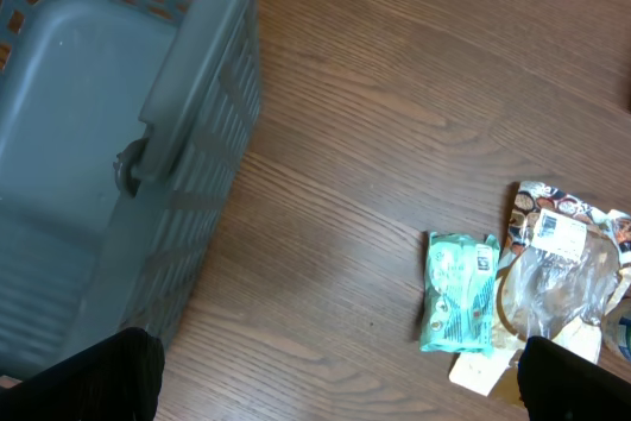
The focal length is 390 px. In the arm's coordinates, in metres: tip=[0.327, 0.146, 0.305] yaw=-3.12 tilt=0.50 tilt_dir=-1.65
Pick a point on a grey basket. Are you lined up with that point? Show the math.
Grey basket: pixel (62, 155)
Where the gripper would land: (318, 259)
Error right in the picture ≈ -0.253 m
Error up in the picture ≈ 0.100 m
Picture right, in the arm's axes = (cos(yaw), sin(yaw)) = (cos(-3.12), sin(-3.12)) = (-1.000, -0.022)
Picture up, in the arm's axes = (-sin(yaw), cos(yaw)) = (0.022, -1.000)
Move = error right · picture right + error up · picture up = -0.253 · (-1.000, -0.022) + 0.100 · (0.022, -1.000) = (0.255, -0.094) m
Target = tip + move = (0.327, 0.146) + (0.255, -0.094) = (0.582, 0.052) m
Length of the move = √(0.255² + (-0.094)²) = 0.272 m
Lined up (within 0.02 m)? 0.272 ≥ 0.02, so no
